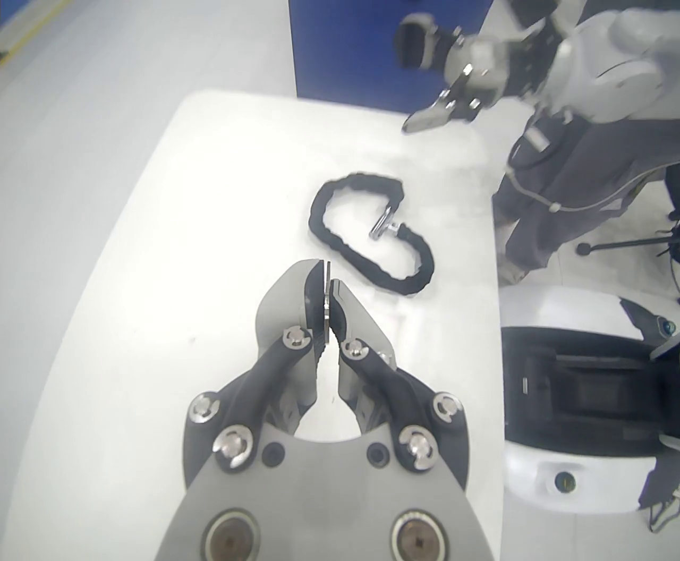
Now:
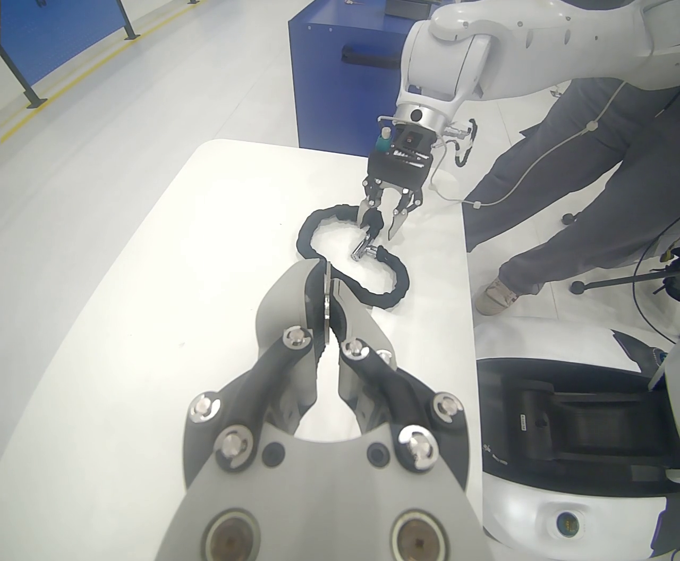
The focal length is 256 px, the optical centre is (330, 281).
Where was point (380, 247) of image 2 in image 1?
[402, 225]
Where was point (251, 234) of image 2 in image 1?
[255, 210]
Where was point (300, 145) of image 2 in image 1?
[299, 94]
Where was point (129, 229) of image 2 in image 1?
[112, 194]
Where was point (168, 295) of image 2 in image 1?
[170, 286]
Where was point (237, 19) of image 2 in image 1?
out of view
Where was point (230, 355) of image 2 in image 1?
[246, 350]
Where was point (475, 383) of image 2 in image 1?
[500, 371]
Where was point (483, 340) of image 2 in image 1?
hidden
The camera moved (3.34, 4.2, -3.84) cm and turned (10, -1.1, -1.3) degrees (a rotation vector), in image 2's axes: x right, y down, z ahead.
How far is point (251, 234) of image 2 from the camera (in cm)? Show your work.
Match in image 1: (255, 210)
Lens distortion: small
With the camera's turn undone = (255, 210) rotated by (-10, 1.1, 1.3) degrees = (264, 255)
Disparity in y = 255 - 234 = 21 px
Pixels from centre = 255 - 281 = -26 px
Depth = (focal length × move down - pixels from centre × move ahead) / disparity = (256 × 4.2 - (-26) × (-3.84)) / 21 = (1075.2 - 99.84) / 21 = 975.36 / 21 = 46.4 cm
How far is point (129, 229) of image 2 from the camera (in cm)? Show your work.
Match in image 1: (112, 194)
Lens distortion: too large to triangulate
Depth ≈ 125.1 cm
